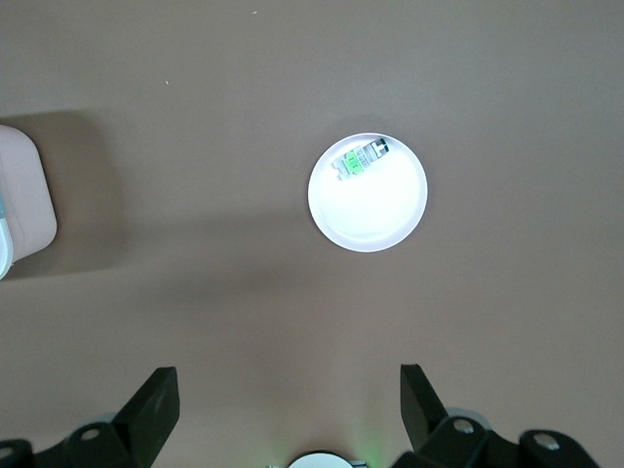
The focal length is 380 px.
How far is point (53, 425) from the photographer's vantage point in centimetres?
70.1

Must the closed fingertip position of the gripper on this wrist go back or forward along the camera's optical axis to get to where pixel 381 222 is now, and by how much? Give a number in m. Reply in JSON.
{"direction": "forward", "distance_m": 0.443}

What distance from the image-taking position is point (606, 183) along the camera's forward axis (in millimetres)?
590

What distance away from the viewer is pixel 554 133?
575mm

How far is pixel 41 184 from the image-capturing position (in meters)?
0.578

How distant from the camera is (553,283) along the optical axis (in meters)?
0.628

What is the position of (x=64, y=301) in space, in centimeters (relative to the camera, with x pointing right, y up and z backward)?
(-43.1, -11.5, -64.7)

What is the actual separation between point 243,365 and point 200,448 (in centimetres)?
19.8

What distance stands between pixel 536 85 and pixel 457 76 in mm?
120

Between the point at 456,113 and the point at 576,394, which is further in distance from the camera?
the point at 576,394

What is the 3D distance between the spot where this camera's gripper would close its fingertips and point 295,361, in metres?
0.528

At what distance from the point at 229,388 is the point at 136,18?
2.031 ft

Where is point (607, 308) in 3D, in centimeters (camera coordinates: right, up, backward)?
(50.1, -12.5, -63.7)

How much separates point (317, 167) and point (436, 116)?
197mm

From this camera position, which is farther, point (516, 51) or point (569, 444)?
point (516, 51)

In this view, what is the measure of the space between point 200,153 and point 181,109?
2.77 inches

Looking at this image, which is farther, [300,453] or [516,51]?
[300,453]

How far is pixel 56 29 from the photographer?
0.552 metres

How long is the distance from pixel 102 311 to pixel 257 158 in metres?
0.380

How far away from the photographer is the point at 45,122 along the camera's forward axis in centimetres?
58.1

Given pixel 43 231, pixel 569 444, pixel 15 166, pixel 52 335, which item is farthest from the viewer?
pixel 52 335

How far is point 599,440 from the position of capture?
2.274 ft

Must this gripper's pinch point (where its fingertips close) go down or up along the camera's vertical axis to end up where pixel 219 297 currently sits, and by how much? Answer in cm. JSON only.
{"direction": "down", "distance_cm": 4.6}

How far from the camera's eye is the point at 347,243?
60.6 cm

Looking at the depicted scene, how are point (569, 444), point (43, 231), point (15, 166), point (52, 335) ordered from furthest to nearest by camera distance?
point (52, 335) > point (43, 231) > point (15, 166) > point (569, 444)

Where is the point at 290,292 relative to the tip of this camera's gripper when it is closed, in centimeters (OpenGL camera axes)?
(-3.0, -3.5, -47.3)

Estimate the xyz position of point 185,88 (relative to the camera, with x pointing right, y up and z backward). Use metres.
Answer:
(-0.194, 0.223, -0.568)
